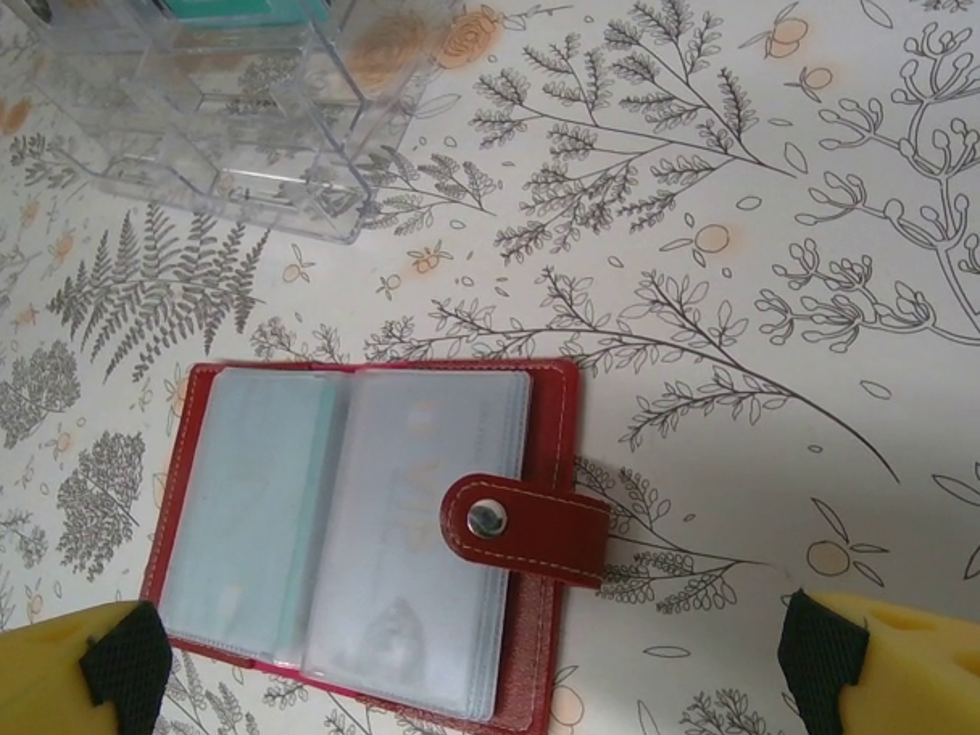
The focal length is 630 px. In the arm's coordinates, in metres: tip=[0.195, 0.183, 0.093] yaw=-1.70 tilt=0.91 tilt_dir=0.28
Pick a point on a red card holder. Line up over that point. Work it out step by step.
Red card holder: pixel (552, 540)
Spot straight below the gripper: (619, 625)
Error right in the picture ≈ -0.009 m
Error up in the picture ≈ 0.019 m
Picture right, in the arm's axes = (cos(yaw), sin(yaw)) = (cos(-1.70), sin(-1.70)) = (-0.129, -0.992)
Picture up, in the arm's axes = (-sin(yaw), cos(yaw)) = (0.992, -0.129)
Move = error right * picture right + error up * picture up = -0.009 * (-0.129, -0.992) + 0.019 * (0.992, -0.129) = (0.020, 0.006) m
Goal = tip + move = (0.195, 0.183) + (0.020, 0.006) = (0.215, 0.189) m
Length of the move = sqrt(0.020^2 + 0.006^2) = 0.021 m
Lined up to begin with (within 0.02 m)? 0.021 >= 0.02, so no
